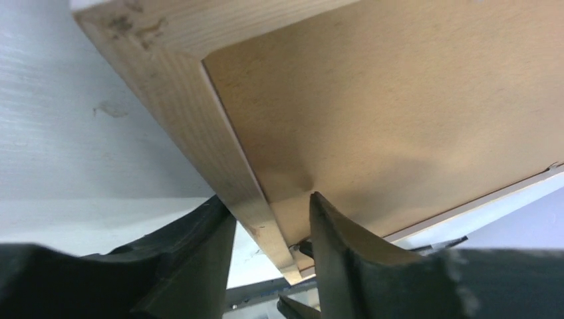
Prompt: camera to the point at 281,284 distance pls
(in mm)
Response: Maybe 412 millimetres.

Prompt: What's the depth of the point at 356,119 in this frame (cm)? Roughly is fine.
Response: The point at 356,119 sits about 13 centimetres away.

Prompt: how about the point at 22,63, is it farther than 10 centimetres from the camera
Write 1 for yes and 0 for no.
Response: 0

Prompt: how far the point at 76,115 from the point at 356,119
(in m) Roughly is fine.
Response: Roughly 0.10 metres.

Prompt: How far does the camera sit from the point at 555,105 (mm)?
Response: 185 millimetres or so.

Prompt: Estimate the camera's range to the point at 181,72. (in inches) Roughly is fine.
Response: About 3 inches from the camera.

